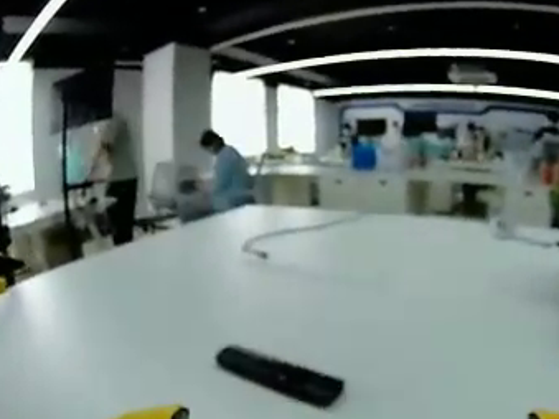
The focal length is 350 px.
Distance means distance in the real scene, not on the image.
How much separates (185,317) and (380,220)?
0.71 metres

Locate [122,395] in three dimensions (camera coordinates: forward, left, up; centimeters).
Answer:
(31.3, 18.0, -18.9)

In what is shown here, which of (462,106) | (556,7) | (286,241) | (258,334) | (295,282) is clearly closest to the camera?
(258,334)

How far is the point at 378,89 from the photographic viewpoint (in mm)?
4826

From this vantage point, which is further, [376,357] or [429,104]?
[429,104]

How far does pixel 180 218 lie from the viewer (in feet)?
8.94

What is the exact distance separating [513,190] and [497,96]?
3.10 m

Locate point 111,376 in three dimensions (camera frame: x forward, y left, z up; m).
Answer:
(0.344, 0.208, -0.185)

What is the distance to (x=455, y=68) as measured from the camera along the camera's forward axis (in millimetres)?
4350

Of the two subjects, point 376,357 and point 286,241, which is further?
point 286,241

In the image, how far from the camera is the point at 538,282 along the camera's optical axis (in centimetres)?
48.5

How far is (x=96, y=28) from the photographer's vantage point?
285.2 cm

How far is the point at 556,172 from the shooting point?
1949 millimetres

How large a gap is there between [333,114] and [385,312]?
16.158 ft

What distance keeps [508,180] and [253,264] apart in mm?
2265

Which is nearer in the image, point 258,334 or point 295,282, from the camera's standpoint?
point 258,334

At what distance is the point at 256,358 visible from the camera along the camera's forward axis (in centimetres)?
35.7

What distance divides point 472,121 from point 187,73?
12.521 feet

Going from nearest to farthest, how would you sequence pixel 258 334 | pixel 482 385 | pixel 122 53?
pixel 482 385 < pixel 258 334 < pixel 122 53

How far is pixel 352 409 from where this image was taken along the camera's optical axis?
10.94 inches

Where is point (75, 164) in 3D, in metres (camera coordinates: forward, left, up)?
(1.856, 1.255, 0.298)

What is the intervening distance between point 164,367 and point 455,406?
321 millimetres

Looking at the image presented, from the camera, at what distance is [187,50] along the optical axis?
3507mm
